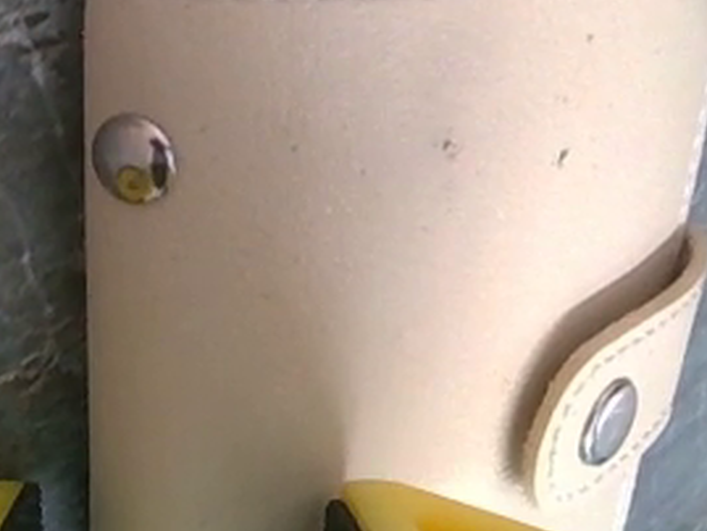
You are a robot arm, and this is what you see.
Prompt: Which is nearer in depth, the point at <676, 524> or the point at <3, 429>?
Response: The point at <3, 429>.

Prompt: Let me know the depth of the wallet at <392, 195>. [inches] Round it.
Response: Around 3 in.

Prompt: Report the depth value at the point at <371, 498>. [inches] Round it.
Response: Around 3 in.

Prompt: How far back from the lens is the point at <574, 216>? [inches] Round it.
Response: Around 4 in.

